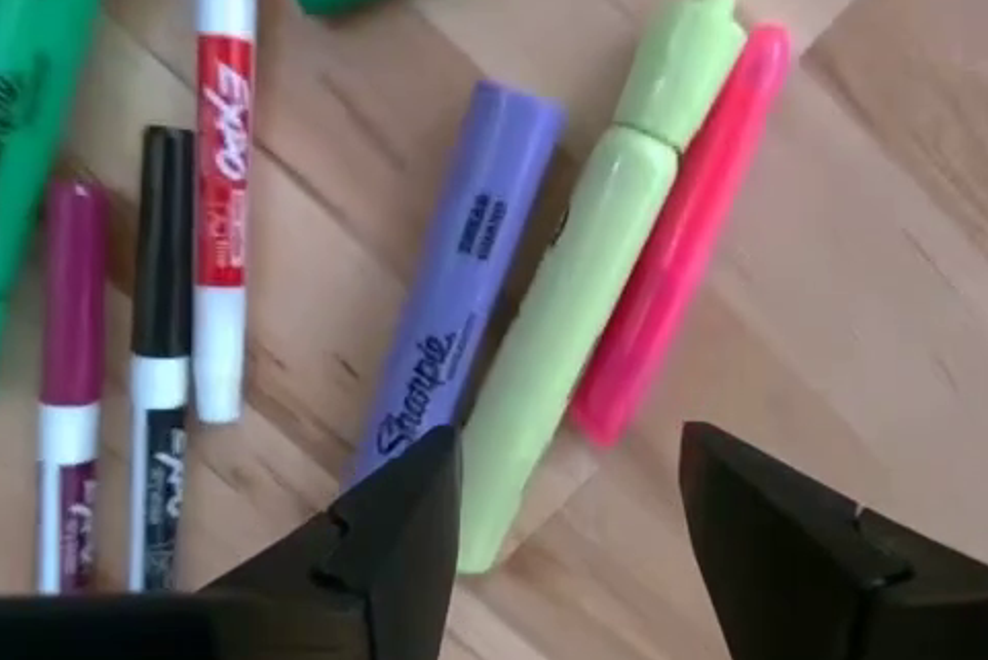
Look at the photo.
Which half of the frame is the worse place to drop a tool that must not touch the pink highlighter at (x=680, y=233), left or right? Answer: Right
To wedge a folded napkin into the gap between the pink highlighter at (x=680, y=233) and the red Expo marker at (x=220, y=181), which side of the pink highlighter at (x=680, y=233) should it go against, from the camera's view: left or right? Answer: Left
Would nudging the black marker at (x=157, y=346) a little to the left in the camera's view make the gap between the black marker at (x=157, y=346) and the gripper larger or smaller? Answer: Larger
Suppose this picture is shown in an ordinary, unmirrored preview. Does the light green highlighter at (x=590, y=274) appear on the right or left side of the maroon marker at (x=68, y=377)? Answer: Right
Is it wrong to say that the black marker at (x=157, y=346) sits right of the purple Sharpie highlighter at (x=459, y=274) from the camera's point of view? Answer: Yes
